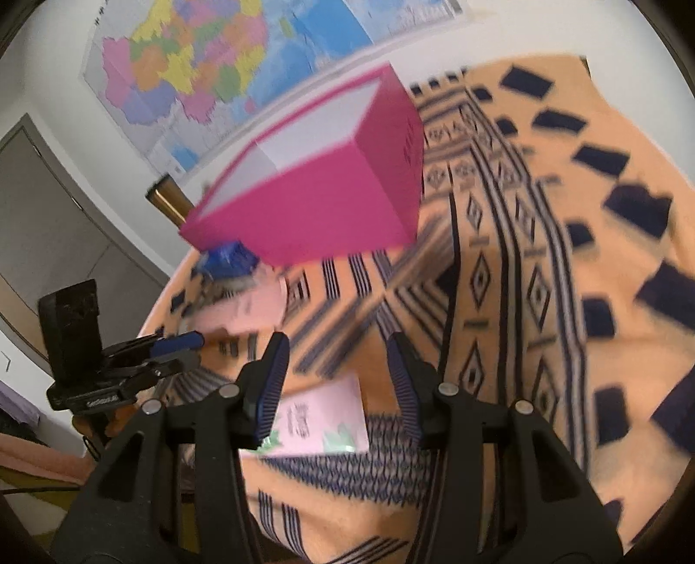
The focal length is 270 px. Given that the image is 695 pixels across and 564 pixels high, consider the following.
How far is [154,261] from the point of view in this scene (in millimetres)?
1310

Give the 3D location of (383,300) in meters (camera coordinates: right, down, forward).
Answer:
(0.035, 0.021, 0.199)

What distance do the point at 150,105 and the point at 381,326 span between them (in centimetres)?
77.4

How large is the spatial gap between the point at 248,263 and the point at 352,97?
10.87 inches

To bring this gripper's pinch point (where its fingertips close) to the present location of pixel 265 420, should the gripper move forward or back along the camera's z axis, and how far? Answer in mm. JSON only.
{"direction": "back", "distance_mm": 53}

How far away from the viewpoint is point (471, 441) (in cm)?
5.3

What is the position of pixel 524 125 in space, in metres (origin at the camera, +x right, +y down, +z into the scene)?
(0.215, -0.170, 0.216)

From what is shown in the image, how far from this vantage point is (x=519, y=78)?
0.215 meters

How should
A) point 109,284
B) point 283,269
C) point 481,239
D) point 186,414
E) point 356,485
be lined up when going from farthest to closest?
point 109,284 → point 283,269 → point 481,239 → point 356,485 → point 186,414

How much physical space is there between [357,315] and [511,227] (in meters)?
0.136

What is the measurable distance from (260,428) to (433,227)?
0.653ft

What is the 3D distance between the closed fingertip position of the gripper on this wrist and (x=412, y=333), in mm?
61

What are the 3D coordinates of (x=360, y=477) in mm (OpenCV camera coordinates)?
(13, 118, 120)

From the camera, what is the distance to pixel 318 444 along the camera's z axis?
0.135 metres

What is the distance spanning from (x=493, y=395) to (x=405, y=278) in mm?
112

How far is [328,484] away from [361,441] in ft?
0.124

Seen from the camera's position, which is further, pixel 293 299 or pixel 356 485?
pixel 293 299

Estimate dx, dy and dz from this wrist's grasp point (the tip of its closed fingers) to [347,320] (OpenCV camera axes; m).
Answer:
(0.007, 0.001, 0.078)

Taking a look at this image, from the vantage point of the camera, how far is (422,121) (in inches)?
13.03

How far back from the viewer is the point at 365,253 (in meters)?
0.245

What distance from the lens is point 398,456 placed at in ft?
0.388

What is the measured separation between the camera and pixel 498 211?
182 mm

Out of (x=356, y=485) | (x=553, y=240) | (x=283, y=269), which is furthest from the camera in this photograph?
(x=283, y=269)

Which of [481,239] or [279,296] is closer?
[481,239]

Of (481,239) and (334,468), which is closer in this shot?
(334,468)

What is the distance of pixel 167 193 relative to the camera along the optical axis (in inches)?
20.21

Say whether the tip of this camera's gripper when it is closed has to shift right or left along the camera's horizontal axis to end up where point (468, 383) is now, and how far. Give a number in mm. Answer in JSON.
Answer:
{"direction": "right", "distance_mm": 70}
